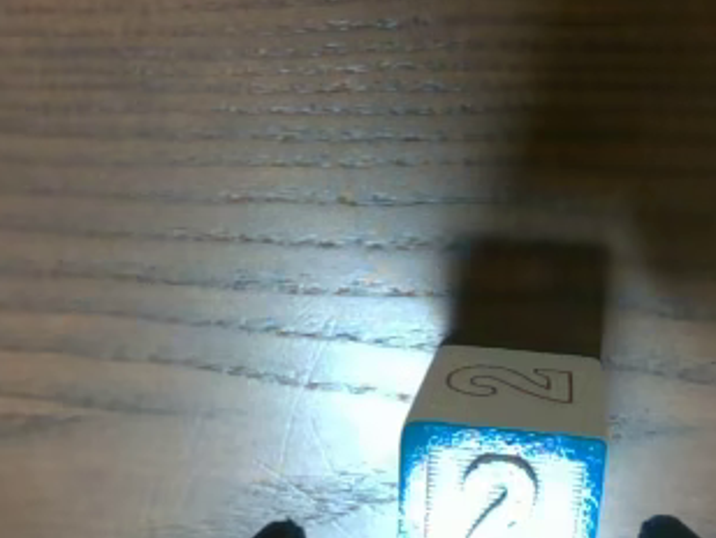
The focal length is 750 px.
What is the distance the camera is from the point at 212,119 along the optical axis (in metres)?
0.14

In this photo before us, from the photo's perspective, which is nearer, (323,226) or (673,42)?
(673,42)

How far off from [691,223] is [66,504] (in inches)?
5.47

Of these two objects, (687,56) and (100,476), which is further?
(100,476)

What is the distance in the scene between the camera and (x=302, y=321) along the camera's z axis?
0.464 feet

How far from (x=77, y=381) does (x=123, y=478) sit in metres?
0.02

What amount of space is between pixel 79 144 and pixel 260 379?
2.10 inches

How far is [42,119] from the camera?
145 mm

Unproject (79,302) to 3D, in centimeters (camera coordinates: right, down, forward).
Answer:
(-5.3, 0.7, 15.3)

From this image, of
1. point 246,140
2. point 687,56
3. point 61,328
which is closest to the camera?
point 687,56

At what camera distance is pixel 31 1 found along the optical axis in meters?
0.14

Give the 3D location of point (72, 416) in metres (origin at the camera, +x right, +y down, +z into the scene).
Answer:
(-0.057, 0.030, 0.161)

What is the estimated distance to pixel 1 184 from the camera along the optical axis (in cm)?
15.1

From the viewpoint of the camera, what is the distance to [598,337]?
127 millimetres

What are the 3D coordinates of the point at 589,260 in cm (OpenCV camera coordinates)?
(4.0, -0.1, 12.4)

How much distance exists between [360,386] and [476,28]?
6.6cm

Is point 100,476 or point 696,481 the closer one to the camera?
point 696,481

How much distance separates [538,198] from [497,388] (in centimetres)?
3.3

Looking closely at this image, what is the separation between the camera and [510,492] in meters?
0.10

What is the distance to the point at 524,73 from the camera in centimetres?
12.0

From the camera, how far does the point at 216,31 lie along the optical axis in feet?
0.43

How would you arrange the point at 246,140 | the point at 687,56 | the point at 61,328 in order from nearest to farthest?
the point at 687,56, the point at 246,140, the point at 61,328

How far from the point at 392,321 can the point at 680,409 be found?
0.05 meters
